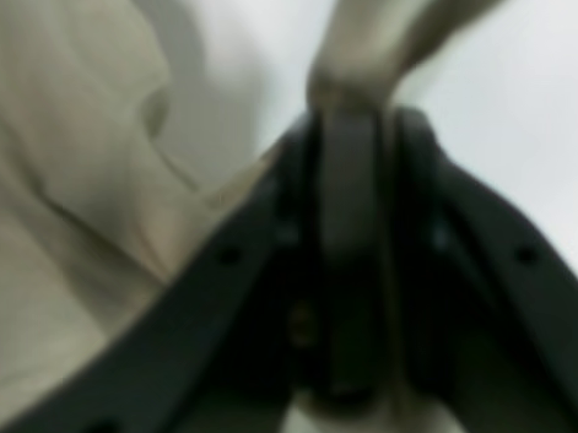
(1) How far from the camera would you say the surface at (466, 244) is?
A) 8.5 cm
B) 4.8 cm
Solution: A
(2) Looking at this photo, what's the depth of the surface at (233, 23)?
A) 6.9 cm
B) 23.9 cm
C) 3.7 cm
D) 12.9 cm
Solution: B
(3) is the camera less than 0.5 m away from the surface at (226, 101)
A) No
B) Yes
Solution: B
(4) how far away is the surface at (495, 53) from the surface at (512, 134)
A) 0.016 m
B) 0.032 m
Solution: B
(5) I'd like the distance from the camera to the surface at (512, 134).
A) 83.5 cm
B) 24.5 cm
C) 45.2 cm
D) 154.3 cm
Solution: B
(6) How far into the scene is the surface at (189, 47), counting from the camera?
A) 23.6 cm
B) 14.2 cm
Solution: A
